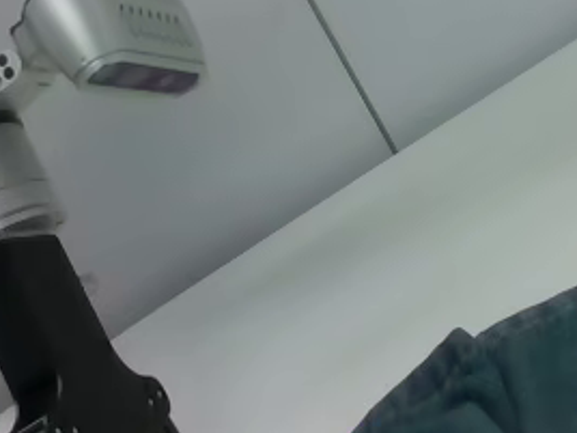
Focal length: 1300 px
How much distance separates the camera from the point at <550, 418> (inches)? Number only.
20
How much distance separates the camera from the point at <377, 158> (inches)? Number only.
36
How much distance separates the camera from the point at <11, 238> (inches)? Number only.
20
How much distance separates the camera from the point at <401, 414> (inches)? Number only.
21
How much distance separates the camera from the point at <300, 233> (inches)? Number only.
34
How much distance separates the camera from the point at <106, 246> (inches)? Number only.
34
